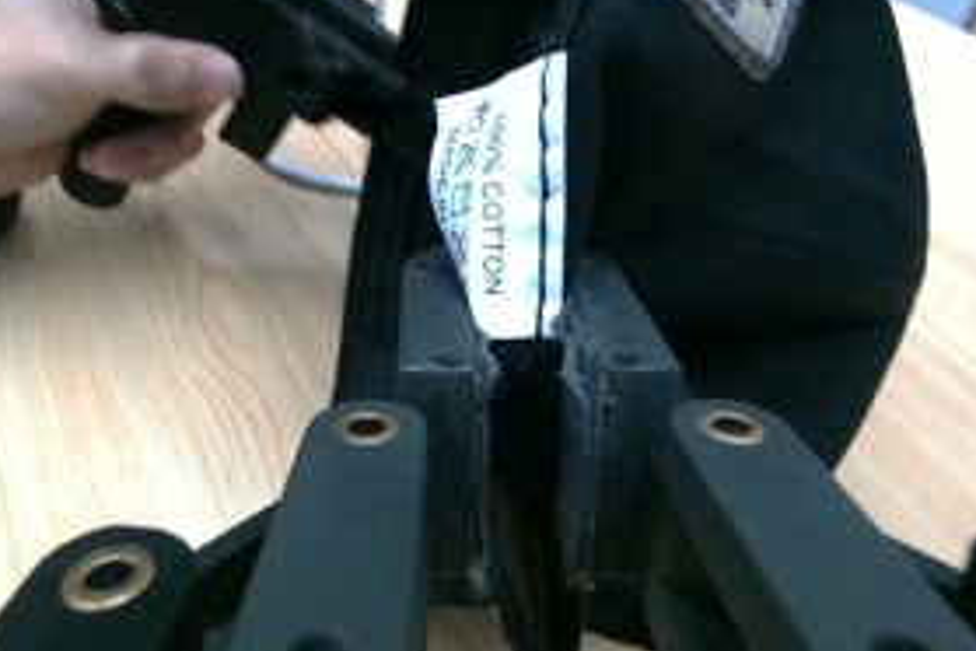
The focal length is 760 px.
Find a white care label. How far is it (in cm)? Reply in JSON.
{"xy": [505, 197], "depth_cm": 9.0}
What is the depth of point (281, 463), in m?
0.220
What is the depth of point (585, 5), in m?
0.088
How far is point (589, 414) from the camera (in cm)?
7.7
